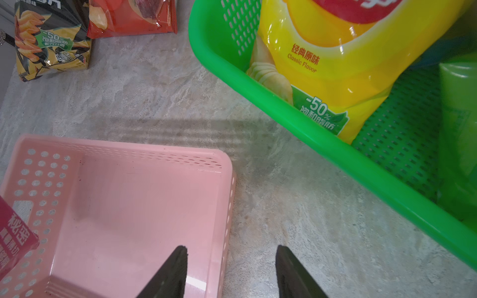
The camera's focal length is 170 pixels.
Operator: How far must I translate sideways so my jaws align with the orange-red bag at (118, 18)?
Robot: 0.211m to the left
Operator: In end-effector terms, how much left/right and up/down until the tool tip points at the green basket at (390, 158)?
Robot: 0.178m to the right; 0.001m up
Operator: How far is the green basket at (390, 158) beyond where the jaws currently end, along the gripper axis?
Robot: approximately 0.108m
Operator: By how much should the gripper move forward to bring its tips level with the orange-red bag at (118, 18)?
Robot: approximately 0.315m
